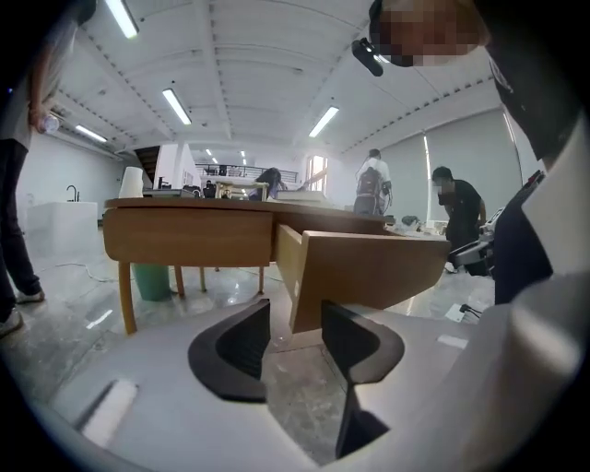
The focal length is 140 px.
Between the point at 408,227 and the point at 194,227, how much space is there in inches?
133.53

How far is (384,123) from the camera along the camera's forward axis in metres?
2.514

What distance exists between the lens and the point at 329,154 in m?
4.345

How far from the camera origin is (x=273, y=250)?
0.290m

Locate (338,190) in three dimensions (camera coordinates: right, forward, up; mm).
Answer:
(1647, 4903, 1615)

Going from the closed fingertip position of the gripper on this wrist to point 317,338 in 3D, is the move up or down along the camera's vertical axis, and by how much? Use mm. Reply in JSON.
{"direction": "down", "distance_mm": 363}

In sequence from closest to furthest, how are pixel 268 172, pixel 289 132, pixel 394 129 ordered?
1. pixel 268 172
2. pixel 394 129
3. pixel 289 132

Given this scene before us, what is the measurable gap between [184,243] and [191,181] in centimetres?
703.8

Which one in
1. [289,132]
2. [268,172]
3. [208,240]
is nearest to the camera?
[208,240]

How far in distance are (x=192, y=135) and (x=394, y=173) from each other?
5740mm

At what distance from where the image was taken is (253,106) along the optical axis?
7.891ft

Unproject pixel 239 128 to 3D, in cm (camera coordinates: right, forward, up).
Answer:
(-156.1, 324.6, 299.1)

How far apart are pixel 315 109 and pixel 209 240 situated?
3592 millimetres

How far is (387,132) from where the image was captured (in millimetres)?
2665

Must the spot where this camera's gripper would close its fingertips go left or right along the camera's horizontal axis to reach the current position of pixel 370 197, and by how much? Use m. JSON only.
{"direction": "right", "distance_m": 1.005}

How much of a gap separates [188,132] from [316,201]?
16.638ft

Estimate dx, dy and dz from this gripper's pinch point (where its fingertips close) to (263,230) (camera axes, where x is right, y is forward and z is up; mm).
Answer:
(-69, 158, 59)

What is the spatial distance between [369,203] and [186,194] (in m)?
2.579

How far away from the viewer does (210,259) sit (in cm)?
25.6

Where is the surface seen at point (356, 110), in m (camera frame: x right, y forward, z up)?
(1.354, 2.294, 2.709)

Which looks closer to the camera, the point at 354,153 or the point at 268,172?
the point at 268,172

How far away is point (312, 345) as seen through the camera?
44.1cm

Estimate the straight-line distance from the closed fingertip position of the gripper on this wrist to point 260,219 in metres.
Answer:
0.187

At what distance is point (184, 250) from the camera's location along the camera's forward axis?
234 mm

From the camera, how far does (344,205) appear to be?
15.024ft

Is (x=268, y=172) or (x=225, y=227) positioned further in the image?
(x=268, y=172)

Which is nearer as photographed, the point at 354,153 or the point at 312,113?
the point at 312,113
